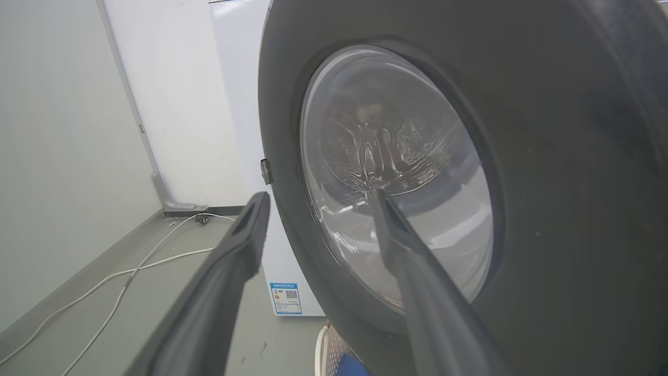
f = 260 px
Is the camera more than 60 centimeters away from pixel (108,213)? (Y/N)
Y

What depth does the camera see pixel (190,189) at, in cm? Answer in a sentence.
Seen from the camera, pixel (190,189) lies at a depth of 123 centimeters.

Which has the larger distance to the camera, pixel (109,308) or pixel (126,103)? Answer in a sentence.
Ranking pixel (109,308) and pixel (126,103) by depth, the farther comes out as pixel (126,103).

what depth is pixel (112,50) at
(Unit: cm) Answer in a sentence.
The range from the camera to pixel (112,50) is 96 centimeters.

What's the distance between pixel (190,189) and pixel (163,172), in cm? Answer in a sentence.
From pixel (190,189) to pixel (163,172) it is 14 centimeters.

